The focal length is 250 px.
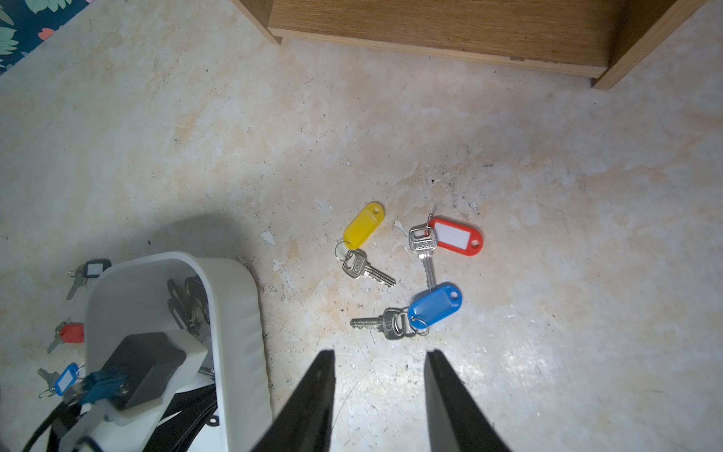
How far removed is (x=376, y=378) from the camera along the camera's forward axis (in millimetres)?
230

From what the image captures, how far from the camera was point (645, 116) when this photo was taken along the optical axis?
0.185 m

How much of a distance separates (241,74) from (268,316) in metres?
0.256

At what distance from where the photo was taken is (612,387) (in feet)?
0.596

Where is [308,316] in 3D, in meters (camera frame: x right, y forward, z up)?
(-0.060, 0.252, -0.088)

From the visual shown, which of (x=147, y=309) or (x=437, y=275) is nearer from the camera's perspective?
(x=437, y=275)

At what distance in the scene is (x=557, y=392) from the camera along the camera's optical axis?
191mm

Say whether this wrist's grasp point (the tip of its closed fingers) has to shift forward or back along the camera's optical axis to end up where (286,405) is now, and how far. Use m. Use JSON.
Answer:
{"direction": "back", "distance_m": 0.027}

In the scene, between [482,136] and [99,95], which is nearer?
[482,136]

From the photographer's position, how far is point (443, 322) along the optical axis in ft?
0.708

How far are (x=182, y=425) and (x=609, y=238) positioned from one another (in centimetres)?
36.2

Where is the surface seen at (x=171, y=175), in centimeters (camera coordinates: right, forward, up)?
(-24.8, 31.6, 5.4)

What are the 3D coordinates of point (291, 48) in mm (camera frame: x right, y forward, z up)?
(-84, 274, 174)

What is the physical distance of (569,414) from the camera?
188mm

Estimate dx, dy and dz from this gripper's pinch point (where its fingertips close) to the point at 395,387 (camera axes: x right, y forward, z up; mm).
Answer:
(23, 129, -87)

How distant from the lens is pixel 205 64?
1.012 feet

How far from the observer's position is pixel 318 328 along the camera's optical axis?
0.814 ft

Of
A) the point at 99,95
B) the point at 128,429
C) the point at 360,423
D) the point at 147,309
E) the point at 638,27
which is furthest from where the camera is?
the point at 99,95

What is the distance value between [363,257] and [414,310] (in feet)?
0.204

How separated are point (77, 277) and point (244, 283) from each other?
0.318m

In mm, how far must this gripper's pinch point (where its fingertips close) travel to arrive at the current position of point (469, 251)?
145

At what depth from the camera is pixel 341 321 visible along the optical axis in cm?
24.2

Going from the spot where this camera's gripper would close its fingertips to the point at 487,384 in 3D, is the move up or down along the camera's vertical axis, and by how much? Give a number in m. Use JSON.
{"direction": "down", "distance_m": 0.072}

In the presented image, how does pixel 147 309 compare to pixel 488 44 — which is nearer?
pixel 488 44

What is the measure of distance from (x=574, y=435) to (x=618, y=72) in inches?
9.63

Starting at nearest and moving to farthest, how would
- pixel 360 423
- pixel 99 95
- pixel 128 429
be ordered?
pixel 128 429
pixel 360 423
pixel 99 95

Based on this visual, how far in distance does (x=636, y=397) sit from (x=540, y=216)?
13.3 cm
